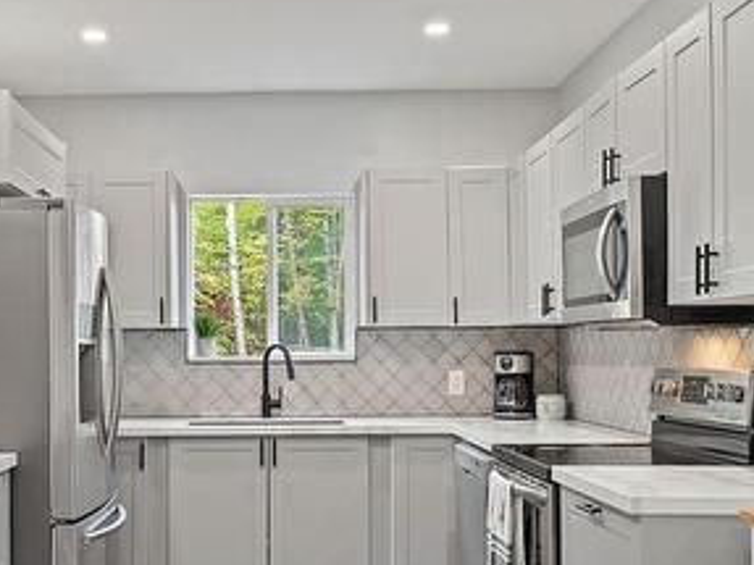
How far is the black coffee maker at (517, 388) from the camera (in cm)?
489.8
